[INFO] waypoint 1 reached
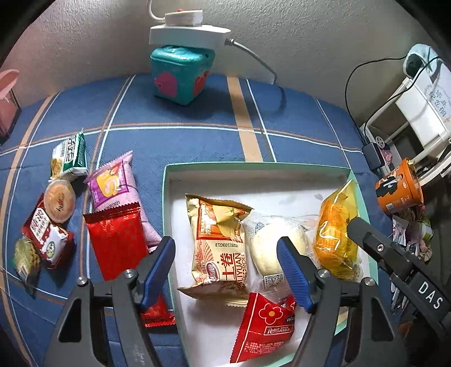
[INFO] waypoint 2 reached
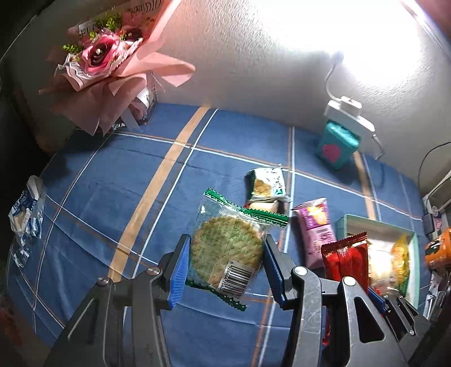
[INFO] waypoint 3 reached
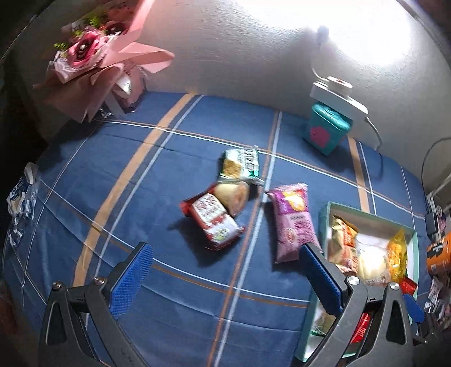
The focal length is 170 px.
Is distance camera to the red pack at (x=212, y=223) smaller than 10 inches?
yes
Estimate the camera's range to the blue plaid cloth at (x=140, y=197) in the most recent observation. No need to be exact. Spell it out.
ten inches
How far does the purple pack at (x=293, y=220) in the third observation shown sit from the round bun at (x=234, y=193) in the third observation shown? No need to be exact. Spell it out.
three inches
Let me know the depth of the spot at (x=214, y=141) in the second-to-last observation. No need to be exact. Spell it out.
fourteen inches
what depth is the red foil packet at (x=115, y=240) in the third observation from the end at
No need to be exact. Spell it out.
five inches
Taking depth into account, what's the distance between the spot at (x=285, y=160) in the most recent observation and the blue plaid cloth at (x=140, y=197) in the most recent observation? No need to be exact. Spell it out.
ten inches
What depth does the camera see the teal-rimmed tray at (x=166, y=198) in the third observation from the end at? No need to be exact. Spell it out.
six inches
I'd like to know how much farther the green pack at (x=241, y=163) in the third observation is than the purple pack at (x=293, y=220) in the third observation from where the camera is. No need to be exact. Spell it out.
two inches
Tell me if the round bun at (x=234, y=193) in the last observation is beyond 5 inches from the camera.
yes
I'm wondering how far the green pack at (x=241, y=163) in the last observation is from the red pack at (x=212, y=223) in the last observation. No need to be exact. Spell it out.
four inches
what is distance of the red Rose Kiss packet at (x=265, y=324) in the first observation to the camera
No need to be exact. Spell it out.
four inches
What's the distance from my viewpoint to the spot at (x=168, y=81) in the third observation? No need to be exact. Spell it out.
fifteen inches
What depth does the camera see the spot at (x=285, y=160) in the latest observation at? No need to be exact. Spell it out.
twelve inches
